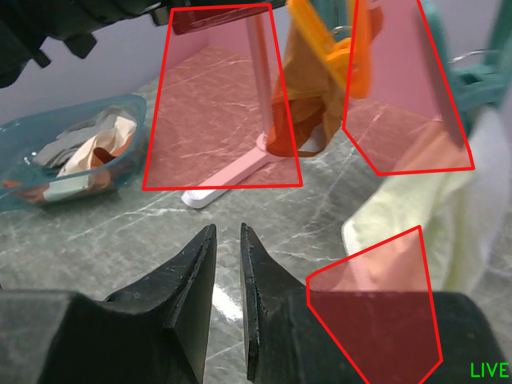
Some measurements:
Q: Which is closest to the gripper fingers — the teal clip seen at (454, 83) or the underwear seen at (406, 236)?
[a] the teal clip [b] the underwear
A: b
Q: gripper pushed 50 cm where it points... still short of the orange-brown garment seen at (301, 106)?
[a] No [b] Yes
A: a
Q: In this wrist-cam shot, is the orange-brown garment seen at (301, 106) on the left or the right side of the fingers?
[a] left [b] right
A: b
